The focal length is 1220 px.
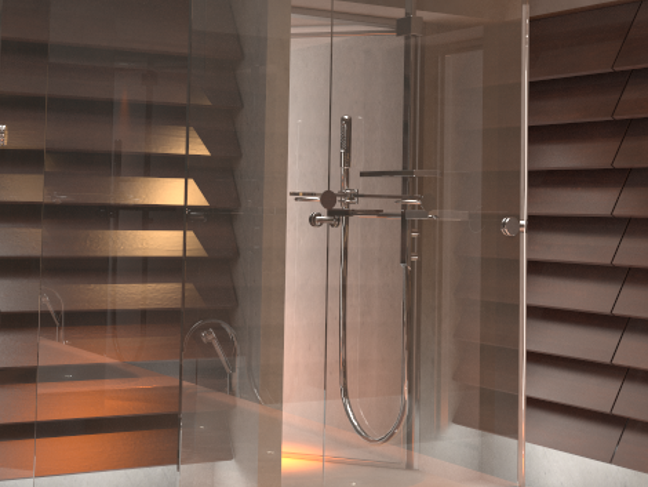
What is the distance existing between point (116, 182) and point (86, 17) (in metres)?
0.46

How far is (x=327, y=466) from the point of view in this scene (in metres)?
2.67

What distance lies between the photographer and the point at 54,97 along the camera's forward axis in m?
3.23

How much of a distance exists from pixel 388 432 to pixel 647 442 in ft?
7.46

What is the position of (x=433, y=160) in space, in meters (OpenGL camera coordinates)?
(0.25, 0.19, -2.80)

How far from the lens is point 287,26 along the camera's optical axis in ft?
8.47

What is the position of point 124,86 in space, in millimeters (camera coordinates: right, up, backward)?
(-550, 433, -3333)

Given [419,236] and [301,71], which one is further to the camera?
[419,236]

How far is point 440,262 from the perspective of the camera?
9.24 ft

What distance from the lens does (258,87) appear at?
2.55 m

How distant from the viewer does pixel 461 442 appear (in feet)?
9.39

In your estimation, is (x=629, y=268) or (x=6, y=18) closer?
(x=6, y=18)

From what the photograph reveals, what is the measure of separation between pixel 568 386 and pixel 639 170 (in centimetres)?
93

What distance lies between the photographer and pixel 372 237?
2.72m

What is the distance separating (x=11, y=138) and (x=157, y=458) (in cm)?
120

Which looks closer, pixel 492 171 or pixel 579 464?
pixel 492 171

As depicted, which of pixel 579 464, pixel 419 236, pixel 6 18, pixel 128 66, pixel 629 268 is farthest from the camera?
pixel 579 464

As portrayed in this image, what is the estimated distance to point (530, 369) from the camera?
5.29 metres

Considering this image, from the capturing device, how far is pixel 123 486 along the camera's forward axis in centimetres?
338

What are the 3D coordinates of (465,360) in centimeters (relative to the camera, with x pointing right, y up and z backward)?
(32, -27, -286)

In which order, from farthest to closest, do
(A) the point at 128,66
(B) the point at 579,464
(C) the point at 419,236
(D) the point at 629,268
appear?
1. (B) the point at 579,464
2. (D) the point at 629,268
3. (A) the point at 128,66
4. (C) the point at 419,236

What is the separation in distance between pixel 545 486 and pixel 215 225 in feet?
10.8

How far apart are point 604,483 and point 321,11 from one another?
309cm
